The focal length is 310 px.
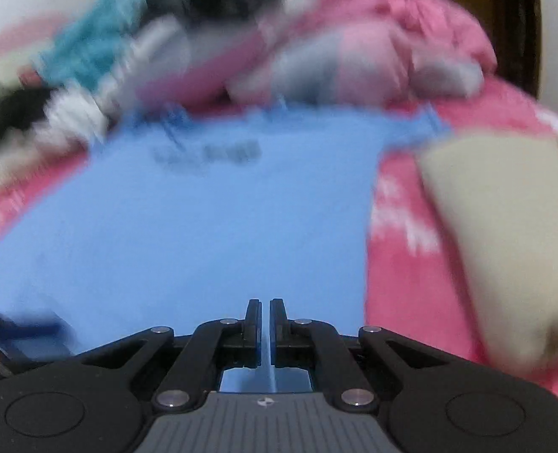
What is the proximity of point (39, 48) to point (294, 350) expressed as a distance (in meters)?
1.676

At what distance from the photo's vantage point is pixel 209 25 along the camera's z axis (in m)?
0.499

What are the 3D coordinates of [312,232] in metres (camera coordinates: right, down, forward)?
(0.026, 0.005, 0.249)

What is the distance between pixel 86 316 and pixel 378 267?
21.6 cm

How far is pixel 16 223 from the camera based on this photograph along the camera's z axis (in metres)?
0.342

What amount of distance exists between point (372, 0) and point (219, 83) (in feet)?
1.624

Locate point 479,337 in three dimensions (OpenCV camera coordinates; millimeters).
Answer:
(118, 64, 151)

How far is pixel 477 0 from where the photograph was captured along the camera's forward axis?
60.10 inches

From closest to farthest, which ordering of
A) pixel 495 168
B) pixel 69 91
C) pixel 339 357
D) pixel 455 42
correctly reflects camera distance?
pixel 339 357 < pixel 495 168 < pixel 69 91 < pixel 455 42

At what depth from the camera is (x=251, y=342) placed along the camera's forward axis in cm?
8.8

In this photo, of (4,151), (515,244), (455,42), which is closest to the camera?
(515,244)

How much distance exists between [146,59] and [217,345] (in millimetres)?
629

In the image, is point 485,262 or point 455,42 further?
point 455,42

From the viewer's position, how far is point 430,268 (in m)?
0.201

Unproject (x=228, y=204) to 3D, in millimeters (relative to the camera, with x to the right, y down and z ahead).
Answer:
(-49, -21, 303)

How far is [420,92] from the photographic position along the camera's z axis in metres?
0.535

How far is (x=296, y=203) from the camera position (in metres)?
0.286

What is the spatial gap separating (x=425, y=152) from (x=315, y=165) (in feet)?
0.403

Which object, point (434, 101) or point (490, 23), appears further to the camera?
point (490, 23)

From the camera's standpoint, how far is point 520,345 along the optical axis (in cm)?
10.7

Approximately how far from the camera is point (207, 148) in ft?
1.447

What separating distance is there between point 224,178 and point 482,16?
2526mm

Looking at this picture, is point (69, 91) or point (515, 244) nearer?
point (515, 244)
